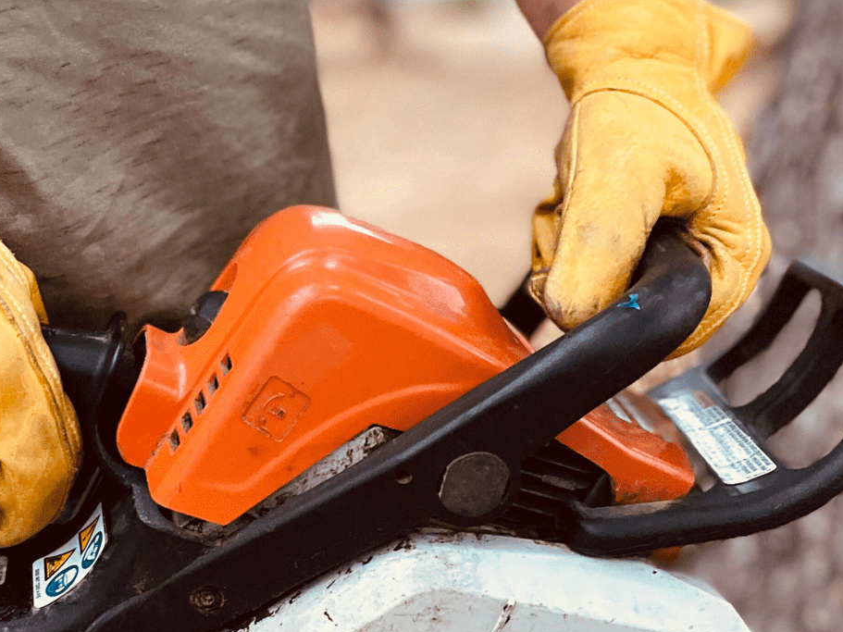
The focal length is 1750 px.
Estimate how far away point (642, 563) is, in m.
0.580
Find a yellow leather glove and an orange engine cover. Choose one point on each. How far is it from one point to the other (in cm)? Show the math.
Yellow leather glove: at (644, 151), depth ≈ 60.2 cm
Orange engine cover: at (335, 369), depth ≈ 56.5 cm
Difference in the image plane ≈ 13.1 cm
Depth difference = 60.2 - 56.5 = 3.7 cm
Total distance = √(difference in the image plane² + depth difference²) = √(13.1² + 3.7²) = 13.6 cm
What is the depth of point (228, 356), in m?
0.575
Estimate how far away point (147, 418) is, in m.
0.591
